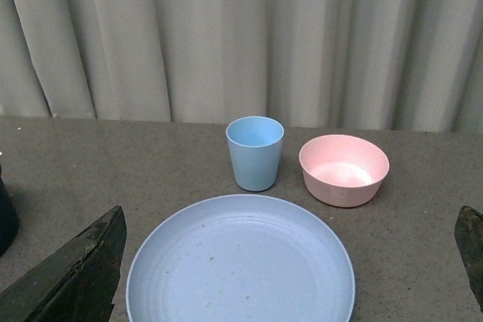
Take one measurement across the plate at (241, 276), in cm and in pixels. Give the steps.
Actual size: about 22.6 cm
Edges: (128, 277), (354, 277)
Apparent size = 354 - 128 = 226 px
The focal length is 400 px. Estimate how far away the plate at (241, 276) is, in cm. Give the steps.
Distance = focal length * actual size / apparent size = 400 * 22.6 / 226 = 40.0 cm
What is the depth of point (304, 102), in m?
0.692
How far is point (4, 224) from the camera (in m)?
0.460
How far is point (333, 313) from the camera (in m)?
0.371
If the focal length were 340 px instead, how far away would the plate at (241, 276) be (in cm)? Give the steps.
Distance = focal length * actual size / apparent size = 340 * 22.6 / 226 = 34.0 cm
